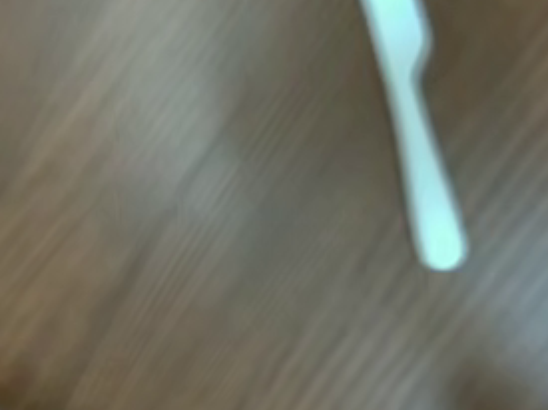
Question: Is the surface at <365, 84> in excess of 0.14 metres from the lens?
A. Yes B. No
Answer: A

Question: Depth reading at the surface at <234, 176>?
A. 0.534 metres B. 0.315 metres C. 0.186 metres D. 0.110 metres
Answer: B

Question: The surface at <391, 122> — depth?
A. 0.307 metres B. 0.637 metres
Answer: A

